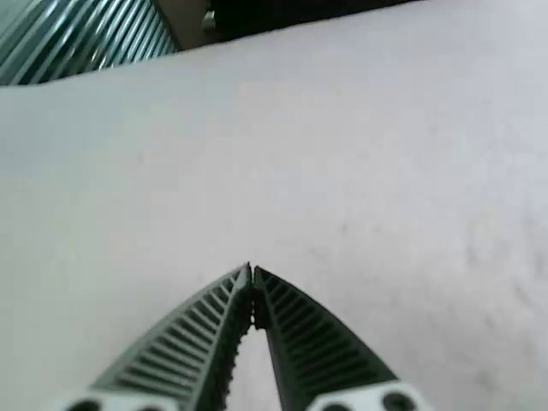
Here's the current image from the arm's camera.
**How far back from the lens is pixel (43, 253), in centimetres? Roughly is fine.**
about 26 centimetres

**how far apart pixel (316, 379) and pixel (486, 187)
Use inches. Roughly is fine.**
about 7 inches

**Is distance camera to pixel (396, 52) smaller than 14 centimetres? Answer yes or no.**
no

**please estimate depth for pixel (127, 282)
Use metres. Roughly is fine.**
about 0.24 metres

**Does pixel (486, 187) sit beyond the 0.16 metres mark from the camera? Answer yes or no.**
yes

